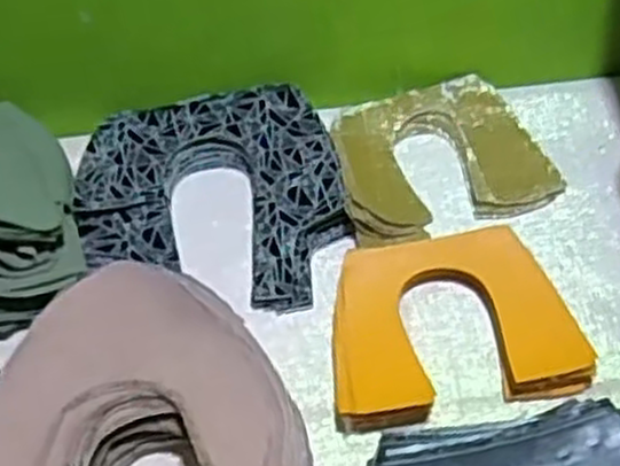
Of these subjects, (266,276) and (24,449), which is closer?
(24,449)

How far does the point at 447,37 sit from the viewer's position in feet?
2.332

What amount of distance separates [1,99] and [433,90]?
331mm

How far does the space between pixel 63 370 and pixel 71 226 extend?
0.404 feet

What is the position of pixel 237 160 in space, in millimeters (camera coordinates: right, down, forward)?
(-53, -55, 702)

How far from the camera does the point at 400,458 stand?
51.6 cm

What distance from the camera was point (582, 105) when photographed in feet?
2.355

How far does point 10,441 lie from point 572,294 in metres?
0.366

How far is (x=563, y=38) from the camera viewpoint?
709 millimetres

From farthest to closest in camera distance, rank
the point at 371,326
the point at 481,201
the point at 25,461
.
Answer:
the point at 481,201 → the point at 371,326 → the point at 25,461

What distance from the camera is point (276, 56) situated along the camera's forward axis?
0.705 metres

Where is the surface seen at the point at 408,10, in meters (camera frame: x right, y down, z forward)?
(0.076, -0.169, 0.690)

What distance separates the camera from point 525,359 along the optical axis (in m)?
0.561

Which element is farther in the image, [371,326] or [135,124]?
[135,124]

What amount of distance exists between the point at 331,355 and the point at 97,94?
11.36 inches

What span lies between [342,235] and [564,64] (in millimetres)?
239

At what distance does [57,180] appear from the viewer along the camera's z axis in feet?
2.102

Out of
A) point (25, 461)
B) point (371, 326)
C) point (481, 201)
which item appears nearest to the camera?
point (25, 461)

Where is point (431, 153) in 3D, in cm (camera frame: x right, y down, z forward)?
(9.4, -6.1, 69.2)

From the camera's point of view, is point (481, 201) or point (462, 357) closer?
point (462, 357)

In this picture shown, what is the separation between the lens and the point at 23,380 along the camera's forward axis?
0.544m

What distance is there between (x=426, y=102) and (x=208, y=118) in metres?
0.171

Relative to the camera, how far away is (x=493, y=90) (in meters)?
0.710
